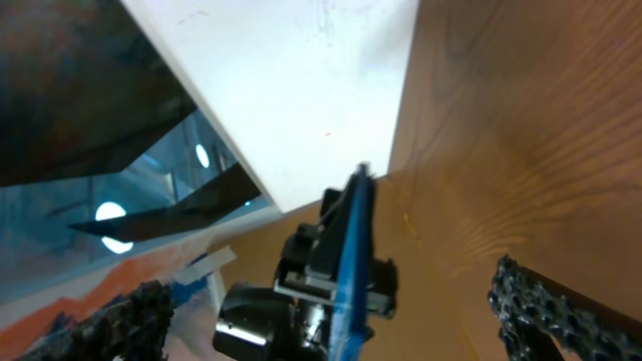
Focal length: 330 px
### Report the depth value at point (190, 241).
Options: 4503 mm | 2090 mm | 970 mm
970 mm

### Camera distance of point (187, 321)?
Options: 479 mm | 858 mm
858 mm

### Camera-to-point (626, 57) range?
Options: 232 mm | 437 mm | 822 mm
232 mm

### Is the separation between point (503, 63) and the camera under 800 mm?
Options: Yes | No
Yes

